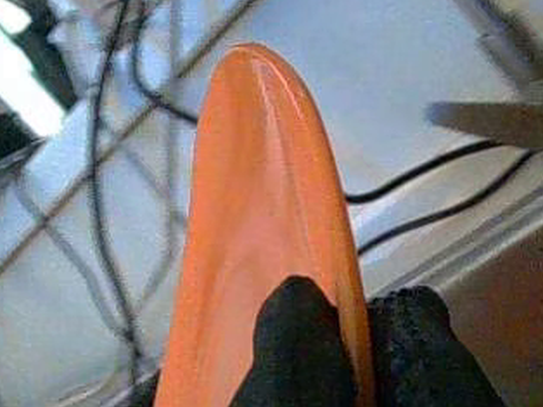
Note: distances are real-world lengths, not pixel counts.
Say how far point (114,0) is from point (291,7).
Answer:
13.8 centimeters
How far from point (213,255) is point (403,217)?
Answer:
27.3 centimeters
I want to know how far point (291,7) is from the camera.
Answer:
46.2 centimeters
Estimate the distance that separates point (433,265) and point (372,376).
Answer:
34.4 centimeters
